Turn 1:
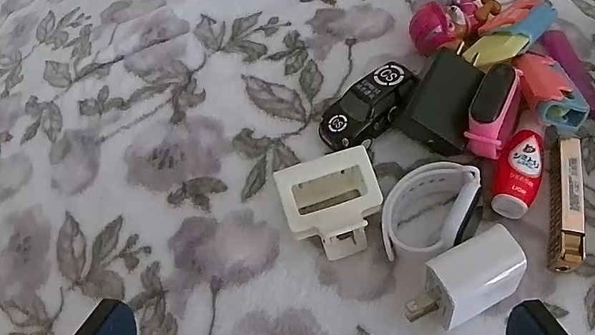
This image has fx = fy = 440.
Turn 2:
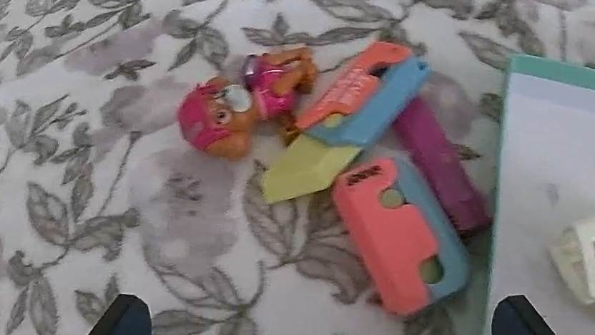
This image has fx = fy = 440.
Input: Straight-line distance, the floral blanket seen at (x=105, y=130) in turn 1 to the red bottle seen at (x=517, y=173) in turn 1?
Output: Estimated: 27.9 cm.
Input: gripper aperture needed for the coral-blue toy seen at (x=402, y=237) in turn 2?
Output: 4.2 cm wide.
